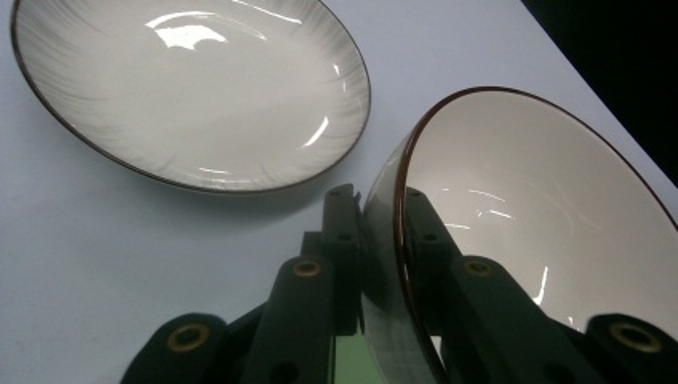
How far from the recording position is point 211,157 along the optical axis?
191 mm

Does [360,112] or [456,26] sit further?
[456,26]

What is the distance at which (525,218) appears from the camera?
0.511ft

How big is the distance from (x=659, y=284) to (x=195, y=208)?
20.1 centimetres

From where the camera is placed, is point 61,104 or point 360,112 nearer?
point 61,104

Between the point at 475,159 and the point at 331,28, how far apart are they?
0.488 ft

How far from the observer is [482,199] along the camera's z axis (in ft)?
0.538

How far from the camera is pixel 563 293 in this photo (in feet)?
0.515

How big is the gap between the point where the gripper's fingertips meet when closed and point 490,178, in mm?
78

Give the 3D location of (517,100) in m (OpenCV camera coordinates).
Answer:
(0.066, -0.034, 0.128)

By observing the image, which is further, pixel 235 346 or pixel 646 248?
pixel 646 248

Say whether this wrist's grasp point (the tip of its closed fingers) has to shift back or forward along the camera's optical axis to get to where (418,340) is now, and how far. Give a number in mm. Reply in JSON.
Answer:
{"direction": "back", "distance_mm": 47}

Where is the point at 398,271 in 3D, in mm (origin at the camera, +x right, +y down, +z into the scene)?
(13, 17, 75)

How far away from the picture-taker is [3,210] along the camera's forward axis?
0.146 metres

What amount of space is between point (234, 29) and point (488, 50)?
11.18 inches

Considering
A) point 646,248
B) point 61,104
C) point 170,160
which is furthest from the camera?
point 170,160

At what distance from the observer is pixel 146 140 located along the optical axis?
7.03 inches

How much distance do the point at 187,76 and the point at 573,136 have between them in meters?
0.201

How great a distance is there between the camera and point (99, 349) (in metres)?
0.140

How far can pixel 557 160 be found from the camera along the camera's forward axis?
0.136 metres

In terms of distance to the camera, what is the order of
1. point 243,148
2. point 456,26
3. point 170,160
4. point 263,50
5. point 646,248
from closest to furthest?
point 646,248, point 170,160, point 243,148, point 263,50, point 456,26

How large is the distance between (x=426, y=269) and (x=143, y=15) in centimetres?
22.7

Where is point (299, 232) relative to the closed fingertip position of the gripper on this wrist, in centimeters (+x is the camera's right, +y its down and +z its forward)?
(-3.2, 1.6, 8.4)

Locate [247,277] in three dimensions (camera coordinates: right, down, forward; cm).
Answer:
(-4.7, 4.3, 17.6)

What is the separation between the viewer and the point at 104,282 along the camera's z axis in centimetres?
15.0

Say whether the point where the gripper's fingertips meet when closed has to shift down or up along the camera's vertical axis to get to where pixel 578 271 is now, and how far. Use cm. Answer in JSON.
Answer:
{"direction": "down", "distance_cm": 2.7}
